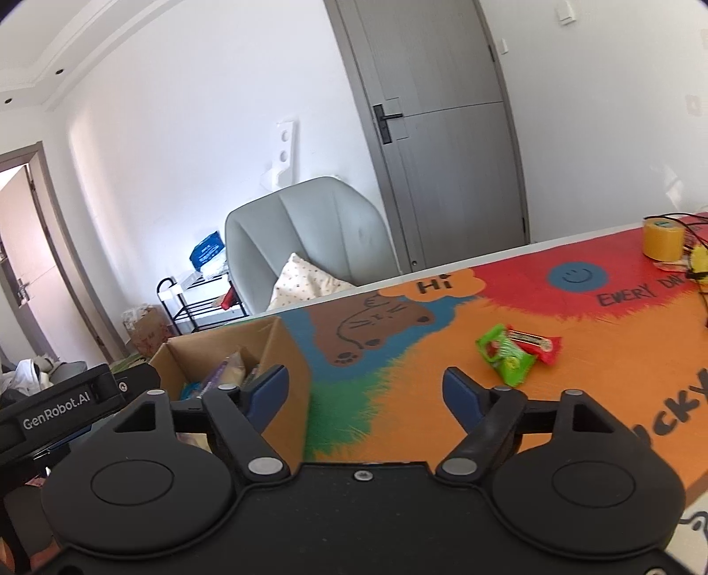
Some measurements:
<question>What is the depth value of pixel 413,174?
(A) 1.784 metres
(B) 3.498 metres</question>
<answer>(A)</answer>
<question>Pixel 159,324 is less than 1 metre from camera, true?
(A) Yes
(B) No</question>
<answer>(B)</answer>
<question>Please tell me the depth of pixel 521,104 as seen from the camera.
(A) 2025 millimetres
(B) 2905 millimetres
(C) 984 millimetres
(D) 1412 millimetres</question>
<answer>(D)</answer>
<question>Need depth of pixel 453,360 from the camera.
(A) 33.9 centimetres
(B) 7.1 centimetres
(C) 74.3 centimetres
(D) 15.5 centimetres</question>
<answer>(A)</answer>
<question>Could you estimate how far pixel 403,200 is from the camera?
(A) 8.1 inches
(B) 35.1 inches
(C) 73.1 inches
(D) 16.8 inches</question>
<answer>(C)</answer>
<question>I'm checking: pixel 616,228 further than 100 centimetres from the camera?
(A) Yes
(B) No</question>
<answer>(B)</answer>
